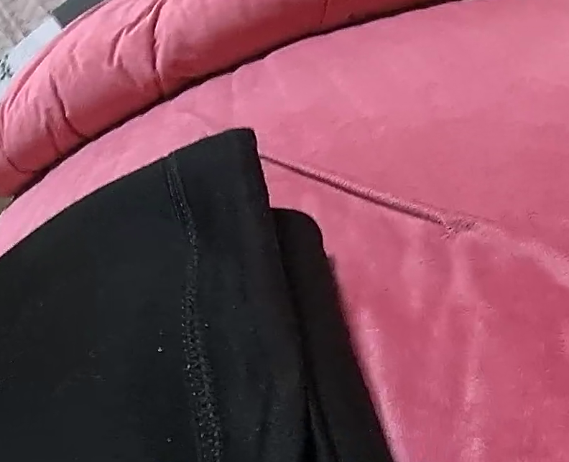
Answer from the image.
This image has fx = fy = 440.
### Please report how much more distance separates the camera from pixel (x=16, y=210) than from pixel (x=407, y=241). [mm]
448 mm

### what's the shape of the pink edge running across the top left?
a puffy, curved roll

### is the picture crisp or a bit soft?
a bit soft and grainy

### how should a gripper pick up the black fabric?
pinch a folded edge and lift gently

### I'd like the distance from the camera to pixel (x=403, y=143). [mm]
259 mm

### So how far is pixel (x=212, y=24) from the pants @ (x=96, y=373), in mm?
544 mm

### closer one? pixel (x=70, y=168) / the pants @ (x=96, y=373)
the pants @ (x=96, y=373)

